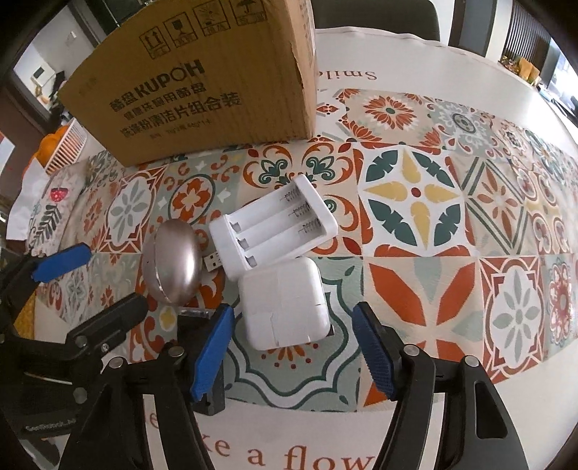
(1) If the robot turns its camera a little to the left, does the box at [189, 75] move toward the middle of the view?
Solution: yes
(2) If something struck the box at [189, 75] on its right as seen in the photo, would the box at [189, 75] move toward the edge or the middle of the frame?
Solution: the edge
